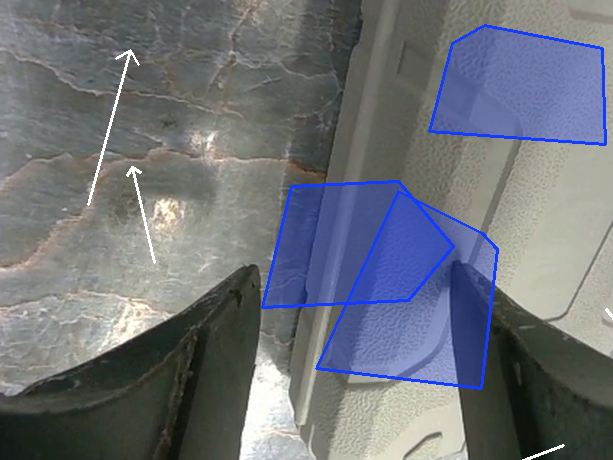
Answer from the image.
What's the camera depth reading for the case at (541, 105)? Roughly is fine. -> 0.12 meters.
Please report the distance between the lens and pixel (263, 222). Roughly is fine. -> 0.17 meters.
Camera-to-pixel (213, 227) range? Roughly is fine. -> 0.17 meters.
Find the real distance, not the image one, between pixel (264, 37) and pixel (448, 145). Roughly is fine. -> 0.06 meters.
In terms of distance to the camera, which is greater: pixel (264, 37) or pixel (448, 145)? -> Pixel (264, 37).
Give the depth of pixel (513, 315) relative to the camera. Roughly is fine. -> 0.11 meters.
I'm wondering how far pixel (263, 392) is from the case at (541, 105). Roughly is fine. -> 0.15 meters.
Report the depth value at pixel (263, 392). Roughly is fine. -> 0.22 meters.
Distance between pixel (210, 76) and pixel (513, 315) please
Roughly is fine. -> 0.09 meters.
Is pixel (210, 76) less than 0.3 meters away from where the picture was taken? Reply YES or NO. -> YES.
